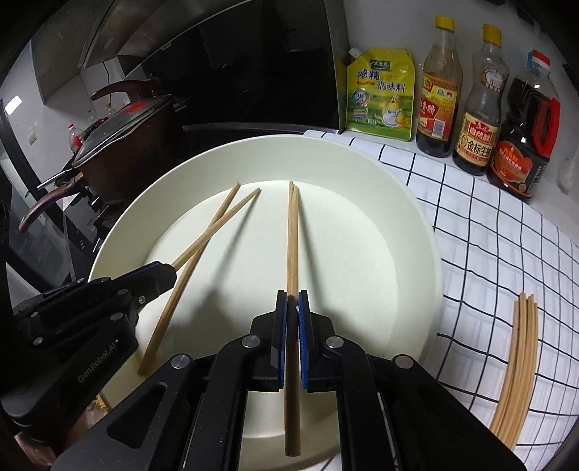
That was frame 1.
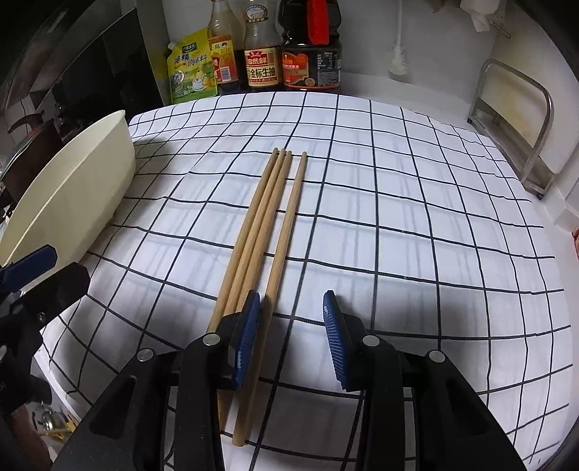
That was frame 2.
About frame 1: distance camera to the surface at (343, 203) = 220 mm
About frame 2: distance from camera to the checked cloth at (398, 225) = 158 mm
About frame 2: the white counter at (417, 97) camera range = 311 mm
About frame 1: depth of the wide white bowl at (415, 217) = 133 mm
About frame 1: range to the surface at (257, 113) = 424 mm
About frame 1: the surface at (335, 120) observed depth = 348 mm
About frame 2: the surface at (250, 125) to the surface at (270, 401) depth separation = 164 mm
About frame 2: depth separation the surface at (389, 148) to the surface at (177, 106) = 87 mm
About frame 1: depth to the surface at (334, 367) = 69 mm
